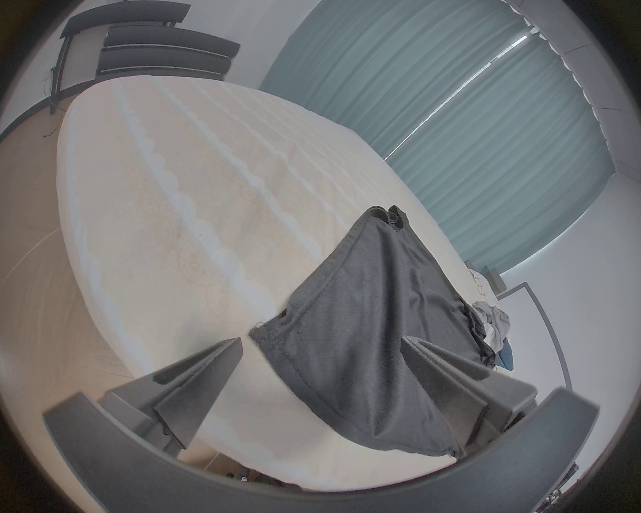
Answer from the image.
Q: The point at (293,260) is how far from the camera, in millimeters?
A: 141 mm.
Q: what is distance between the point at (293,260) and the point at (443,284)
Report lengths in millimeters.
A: 402 mm.
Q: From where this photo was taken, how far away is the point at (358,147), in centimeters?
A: 71.4 cm.
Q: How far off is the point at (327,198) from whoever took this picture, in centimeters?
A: 22.9 cm.
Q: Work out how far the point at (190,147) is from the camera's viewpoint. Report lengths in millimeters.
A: 128 mm.
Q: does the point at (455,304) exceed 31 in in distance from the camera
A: No.
